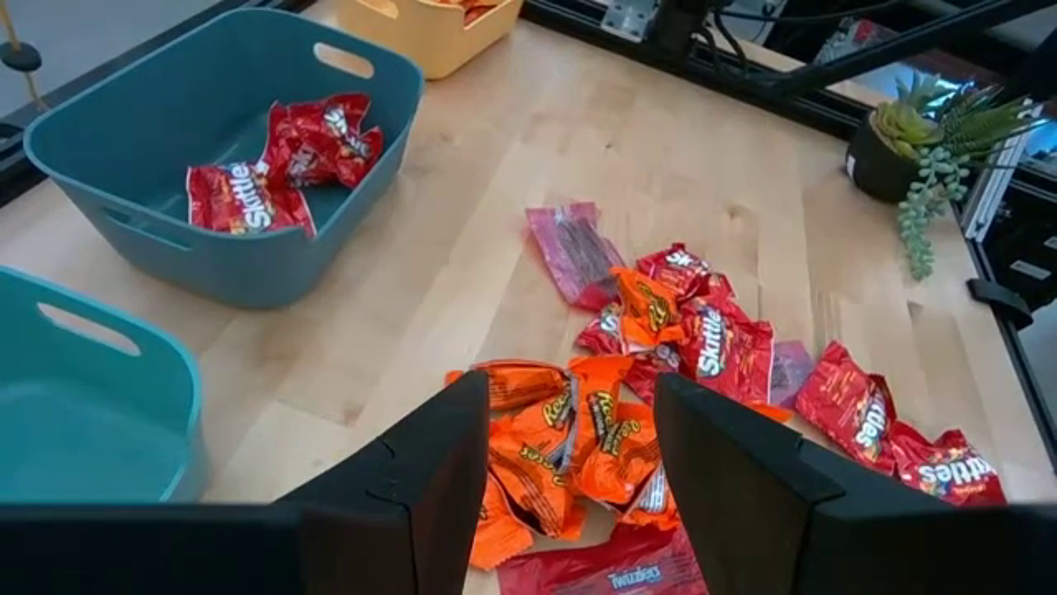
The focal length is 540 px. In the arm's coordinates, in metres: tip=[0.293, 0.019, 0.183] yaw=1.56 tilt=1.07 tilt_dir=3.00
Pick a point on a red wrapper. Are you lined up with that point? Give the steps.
Red wrapper: pixel (846, 404)
Spot straight below the gripper: below the picture
Error right in the picture ≈ 0.251 m
Error up in the picture ≈ 0.130 m
Picture right, in the arm's axes = (cos(yaw), sin(yaw)) = (cos(1.56), sin(1.56)) = (0.011, 1.000)
Picture up, in the arm's axes = (-sin(yaw), cos(yaw)) = (-1.000, 0.011)
Move = error right × picture right + error up × picture up = 0.251 × (0.011, 1.000) + 0.130 × (-1.000, 0.011) = (-0.127, 0.252) m
Target = tip + move = (0.293, 0.019) + (-0.127, 0.252) = (0.166, 0.271) m
Distance to move = √((-0.127)² + 0.252²) = 0.282 m
Lined up (within 0.02 m)? 0.282 ≥ 0.02, so no
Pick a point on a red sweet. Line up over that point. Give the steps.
Red sweet: pixel (729, 346)
Spot straight below the gripper: below the picture
Error right in the picture ≈ 0.162 m
Error up in the picture ≈ 0.157 m
Picture right, in the arm's axes = (cos(yaw), sin(yaw)) = (cos(1.56), sin(1.56)) = (0.011, 1.000)
Picture up, in the arm's axes = (-sin(yaw), cos(yaw)) = (-1.000, 0.011)
Move = error right × picture right + error up × picture up = 0.162 × (0.011, 1.000) + 0.157 × (-1.000, 0.011) = (-0.155, 0.164) m
Target = tip + move = (0.293, 0.019) + (-0.155, 0.164) = (0.138, 0.183) m
Distance to move = √((-0.155)² + 0.164²) = 0.226 m
Lined up before the move (within 0.02 m)? 0.226 ≥ 0.02, so no
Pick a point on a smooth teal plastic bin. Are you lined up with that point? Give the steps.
Smooth teal plastic bin: pixel (174, 114)
Spot straight below the gripper: below the picture
Error right in the picture ≈ -0.216 m
Error up in the picture ≈ 0.255 m
Picture right, in the arm's axes = (cos(yaw), sin(yaw)) = (cos(1.56), sin(1.56)) = (0.011, 1.000)
Picture up, in the arm's axes = (-sin(yaw), cos(yaw)) = (-1.000, 0.011)
Move = error right × picture right + error up × picture up = -0.216 × (0.011, 1.000) + 0.255 × (-1.000, 0.011) = (-0.257, -0.213) m
Target = tip + move = (0.293, 0.019) + (-0.257, -0.213) = (0.036, -0.194) m
Distance to move = √((-0.257)² + (-0.213)²) = 0.334 m
Lined up (within 0.02 m)? 0.334 ≥ 0.02, so no
